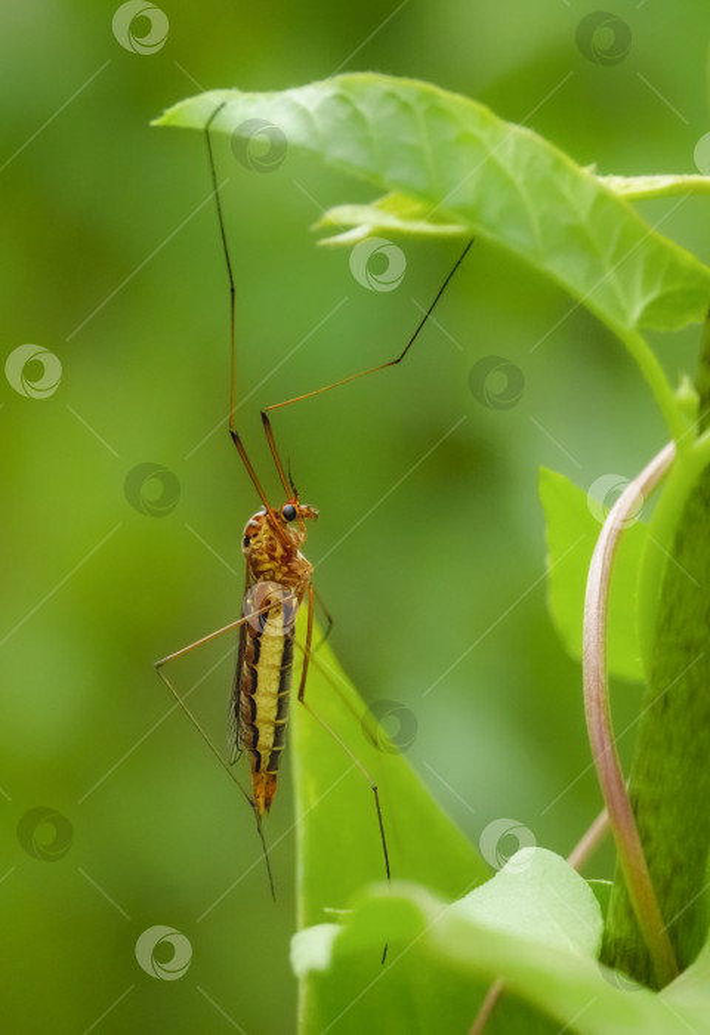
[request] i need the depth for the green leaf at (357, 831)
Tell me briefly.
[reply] It's roughly 4.3 inches from the lens.
